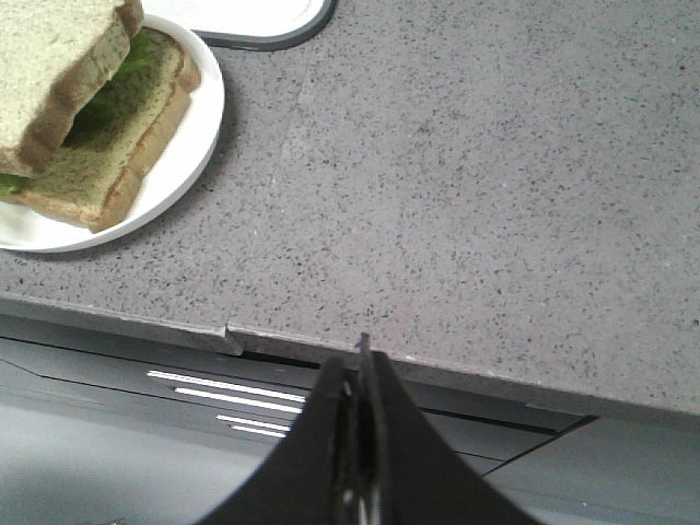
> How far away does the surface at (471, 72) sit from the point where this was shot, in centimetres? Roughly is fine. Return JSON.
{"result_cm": 35}
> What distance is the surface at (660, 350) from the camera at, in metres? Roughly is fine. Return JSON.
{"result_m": 0.26}
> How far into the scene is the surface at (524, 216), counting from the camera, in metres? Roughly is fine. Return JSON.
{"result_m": 0.30}
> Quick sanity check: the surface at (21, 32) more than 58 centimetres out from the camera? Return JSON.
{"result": false}
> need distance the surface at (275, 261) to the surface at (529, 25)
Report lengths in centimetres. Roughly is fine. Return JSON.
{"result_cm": 24}
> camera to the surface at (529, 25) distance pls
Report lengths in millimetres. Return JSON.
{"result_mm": 365}
